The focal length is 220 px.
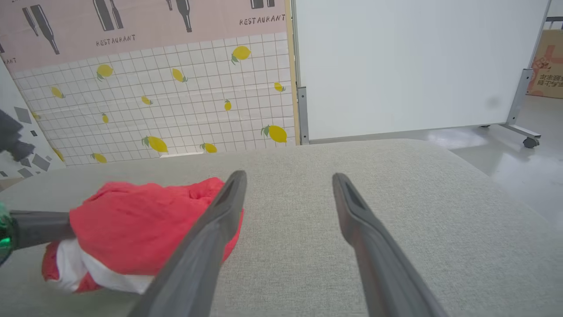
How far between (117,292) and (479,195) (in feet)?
1.58

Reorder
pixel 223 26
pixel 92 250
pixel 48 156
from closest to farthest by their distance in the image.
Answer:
1. pixel 92 250
2. pixel 223 26
3. pixel 48 156

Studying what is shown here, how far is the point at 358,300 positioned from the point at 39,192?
62.7cm

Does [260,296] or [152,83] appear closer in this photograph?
[260,296]

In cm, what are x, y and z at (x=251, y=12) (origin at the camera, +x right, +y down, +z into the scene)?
(-11.0, -53.6, 79.2)

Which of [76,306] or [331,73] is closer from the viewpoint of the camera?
[76,306]

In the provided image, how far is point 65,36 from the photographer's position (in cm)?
83.0

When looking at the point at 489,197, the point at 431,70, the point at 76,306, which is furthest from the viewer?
the point at 431,70

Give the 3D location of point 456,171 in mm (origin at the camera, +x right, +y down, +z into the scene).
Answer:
(300, 23, 368)

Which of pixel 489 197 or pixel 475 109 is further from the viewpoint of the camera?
pixel 475 109

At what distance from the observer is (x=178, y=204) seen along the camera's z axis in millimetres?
239

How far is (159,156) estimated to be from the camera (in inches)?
42.84

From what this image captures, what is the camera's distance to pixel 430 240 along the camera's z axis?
247 millimetres

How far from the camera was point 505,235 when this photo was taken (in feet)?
0.80

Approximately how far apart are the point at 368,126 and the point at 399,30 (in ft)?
1.46

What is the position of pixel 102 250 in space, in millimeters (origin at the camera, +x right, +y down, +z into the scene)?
(-161, 83, 192)

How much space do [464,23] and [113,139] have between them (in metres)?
1.69

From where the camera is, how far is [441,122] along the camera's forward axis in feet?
3.67

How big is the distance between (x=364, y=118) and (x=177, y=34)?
36.19 inches

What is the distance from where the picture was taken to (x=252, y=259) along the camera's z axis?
0.818 ft

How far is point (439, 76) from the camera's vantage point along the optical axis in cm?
100.8

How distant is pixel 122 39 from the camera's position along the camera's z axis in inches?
33.02

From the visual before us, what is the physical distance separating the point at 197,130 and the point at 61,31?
64.9 centimetres
